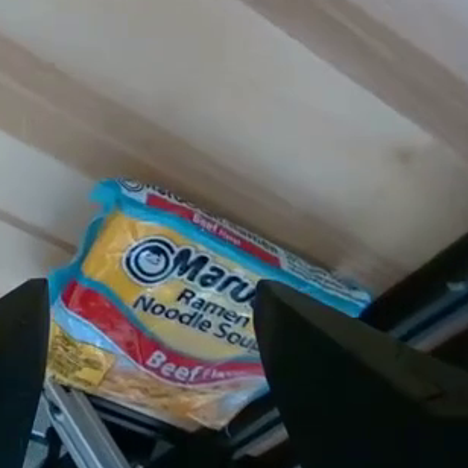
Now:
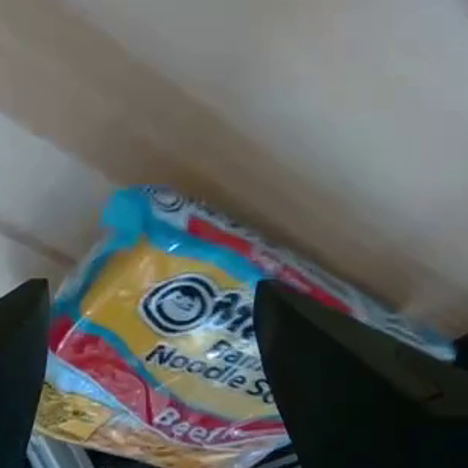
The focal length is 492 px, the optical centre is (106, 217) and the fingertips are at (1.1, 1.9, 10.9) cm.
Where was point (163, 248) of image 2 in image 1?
[133, 217]
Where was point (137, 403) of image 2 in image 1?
[132, 348]
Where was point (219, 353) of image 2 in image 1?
[187, 300]
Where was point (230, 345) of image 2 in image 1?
[193, 293]
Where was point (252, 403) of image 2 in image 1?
[220, 344]
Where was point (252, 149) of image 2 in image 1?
[187, 147]
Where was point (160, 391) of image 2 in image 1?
[148, 336]
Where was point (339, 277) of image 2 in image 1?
[267, 238]
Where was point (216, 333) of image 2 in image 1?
[180, 283]
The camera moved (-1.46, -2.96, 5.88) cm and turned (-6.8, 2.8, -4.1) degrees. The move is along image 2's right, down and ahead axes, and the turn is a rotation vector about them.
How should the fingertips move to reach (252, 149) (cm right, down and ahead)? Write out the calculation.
Same point in image 1: (187, 147)
Lens distortion: small
With the camera's turn undone = (187, 147) rotated by (6.8, -2.8, 4.1) degrees = (171, 92)
Disparity in x = 171 - 252 = -81 px
Pixels from centre = 171 - 106 = 65 px
Depth = (focal length * move right - pixels from centre * move ahead) / disparity = (492 * (-1.46) - 65 * 5.88) / (-81) = (-718.32 - 382.2) / (-81) = -1100.52 / (-81) = 13.6 cm
Right of the camera = (x - centre x) * depth / focal length = (252 - 106) * 13.6 / 492 = 4.0 cm
Down from the camera = (y - centre y) * depth / focal length = (149 - 217) * 13.6 / 492 = -1.9 cm
Offset = (right, down, depth) - fingertips = (4.0, -1.9, 13.6) - (1.1, 1.9, 10.9) = (2.9, -3.8, 2.7) cm
Would the fingertips close on that exact spot? no
